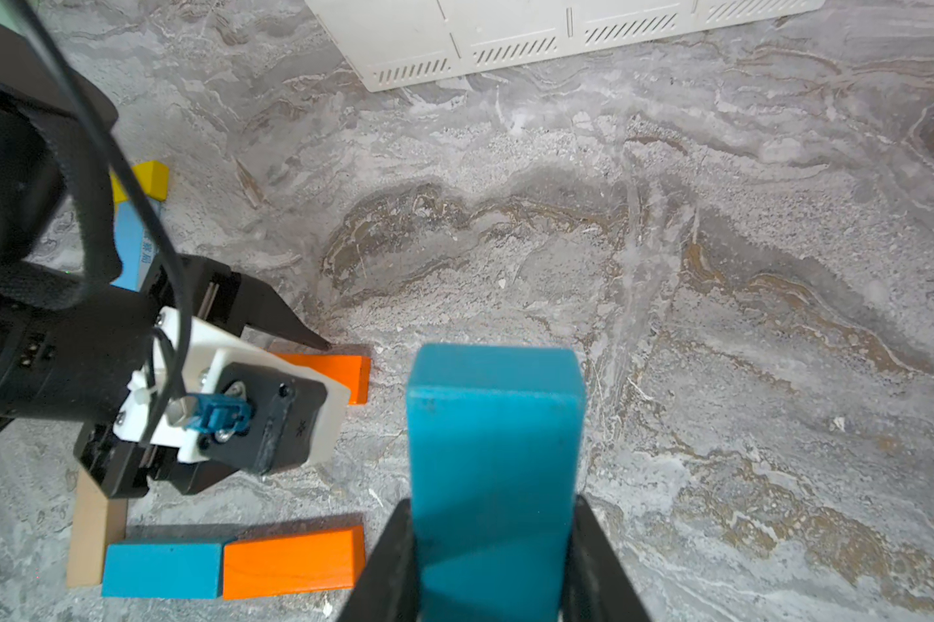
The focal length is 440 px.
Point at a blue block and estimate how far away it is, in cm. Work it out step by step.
Pixel: (494, 402)
Endpoints: (412, 507), (572, 507)
Span in pixels = 572 - 412 = 160 px
Real span ≈ 2.8 cm
Depth = focal length · real span / span in pixels = 440 · 2.8 / 160 = 7.7 cm
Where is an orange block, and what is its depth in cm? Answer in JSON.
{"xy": [297, 563], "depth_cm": 26.8}
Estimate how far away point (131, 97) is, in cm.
43.5
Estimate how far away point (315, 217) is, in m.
0.347
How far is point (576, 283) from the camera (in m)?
0.287
